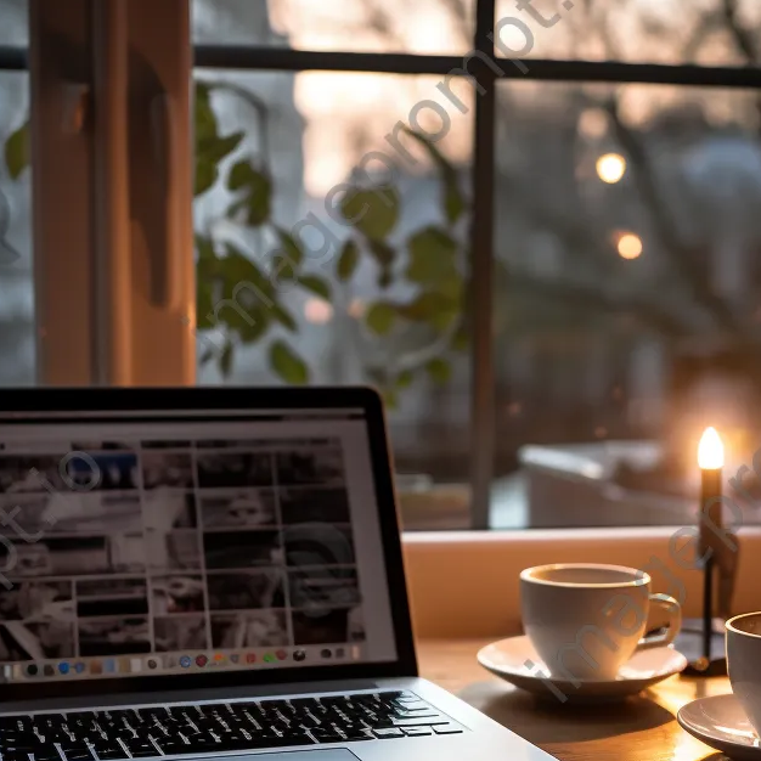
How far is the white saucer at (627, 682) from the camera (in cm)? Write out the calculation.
Edge pixels: (477, 659), (681, 672)
True span ≈ 18.3 cm
Span in the image = √((681 − 477)² + (672 − 659)²) = 204 px
Focal length ≈ 1260 px
Distance from the camera = focal length × true span ÷ span in the image = 1260 × 18.3 ÷ 204 = 113.0 cm
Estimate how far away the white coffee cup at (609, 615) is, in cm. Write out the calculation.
Edge pixels: (522, 621), (680, 621)
True span ≈ 13.8 cm
Span in the image = 680 − 522 = 158 px
Distance from the camera = focal length × true span ÷ span in the image = 1260 × 13.8 ÷ 158 = 110.1 cm
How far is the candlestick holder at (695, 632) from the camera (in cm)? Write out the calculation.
Edge pixels: (715, 531), (698, 675)
True span ≈ 14.8 cm
Span in the image = √((715 − 698)² + (675 − 531)²) = 145 px
Distance from the camera = focal length × true span ÷ span in the image = 1260 × 14.8 ÷ 145 = 128.6 cm
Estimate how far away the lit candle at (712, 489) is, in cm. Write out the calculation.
Edge pixels: (708, 427), (707, 546)
True span ≈ 11.9 cm
Span in the image = √((708 − 707)² + (546 − 427)²) = 119 px
Distance from the camera = focal length × true span ÷ span in the image = 1260 × 11.9 ÷ 119 = 126.0 cm
